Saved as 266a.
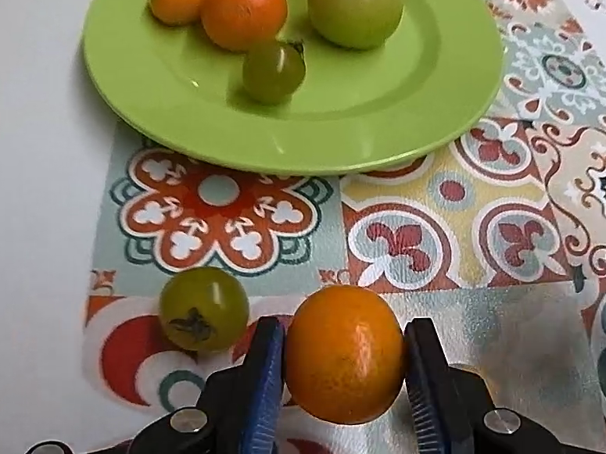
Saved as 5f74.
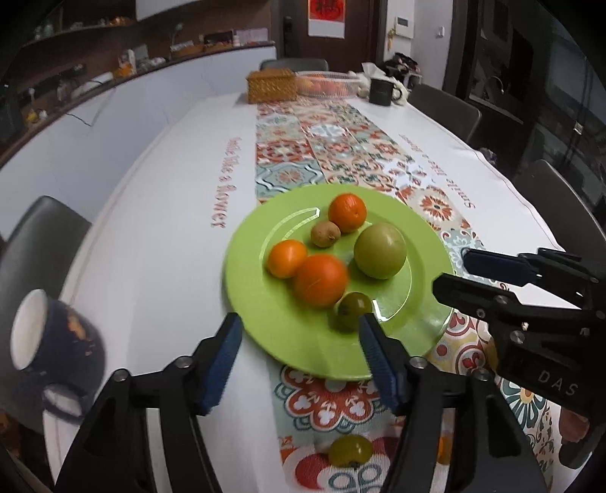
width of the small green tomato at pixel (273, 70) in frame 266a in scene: 2.7 centimetres
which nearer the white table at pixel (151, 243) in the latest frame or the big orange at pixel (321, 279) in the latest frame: the big orange
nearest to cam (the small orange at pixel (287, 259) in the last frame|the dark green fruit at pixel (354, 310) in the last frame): the dark green fruit
